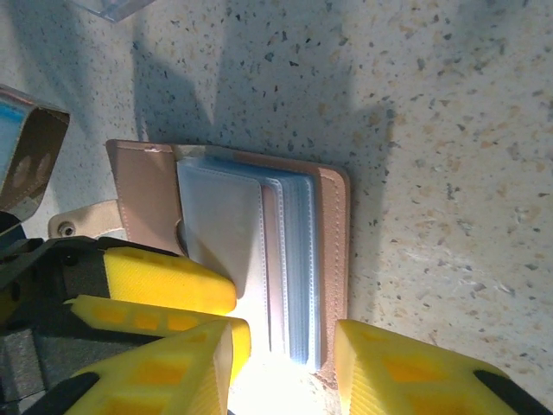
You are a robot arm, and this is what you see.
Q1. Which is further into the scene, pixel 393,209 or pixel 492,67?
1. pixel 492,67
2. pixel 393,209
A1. 2

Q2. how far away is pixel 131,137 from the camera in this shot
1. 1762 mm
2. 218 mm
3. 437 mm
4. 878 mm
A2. 2

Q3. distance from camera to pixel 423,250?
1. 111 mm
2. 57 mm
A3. 1

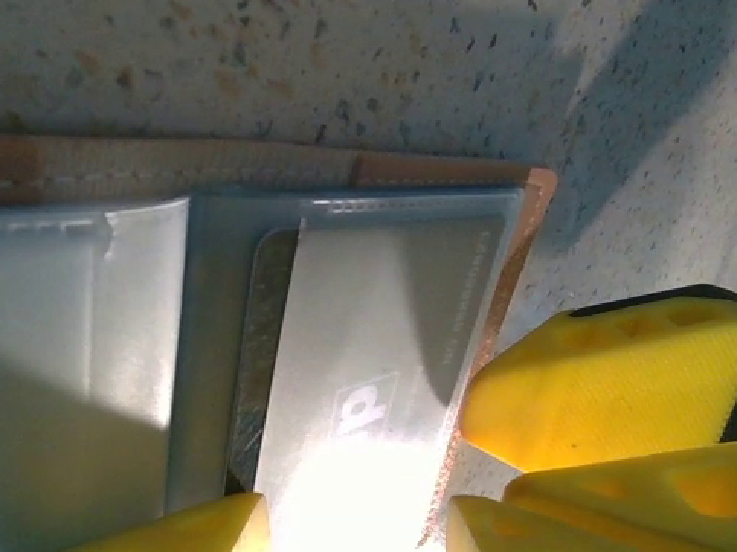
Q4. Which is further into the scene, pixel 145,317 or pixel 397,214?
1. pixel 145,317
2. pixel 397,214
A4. 2

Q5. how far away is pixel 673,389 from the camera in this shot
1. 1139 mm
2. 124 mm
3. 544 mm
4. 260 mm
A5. 2

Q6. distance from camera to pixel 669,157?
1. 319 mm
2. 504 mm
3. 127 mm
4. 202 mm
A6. 4

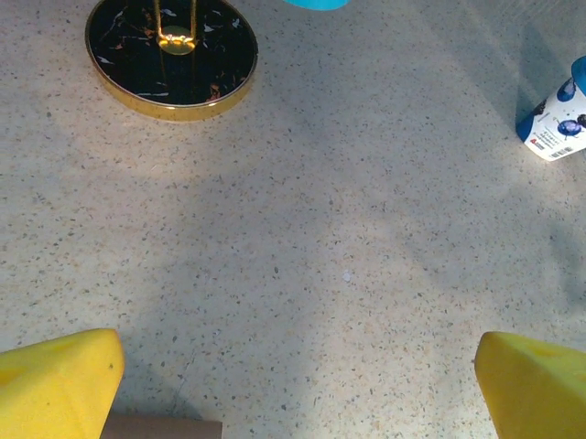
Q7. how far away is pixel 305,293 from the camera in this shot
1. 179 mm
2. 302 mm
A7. 2

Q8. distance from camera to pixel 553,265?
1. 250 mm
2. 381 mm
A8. 2

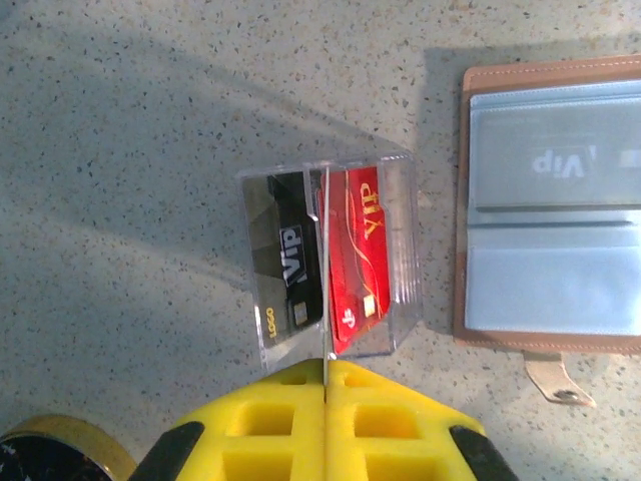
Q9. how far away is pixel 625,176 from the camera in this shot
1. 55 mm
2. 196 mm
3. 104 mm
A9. 2

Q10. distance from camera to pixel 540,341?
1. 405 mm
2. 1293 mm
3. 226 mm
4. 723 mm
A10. 3

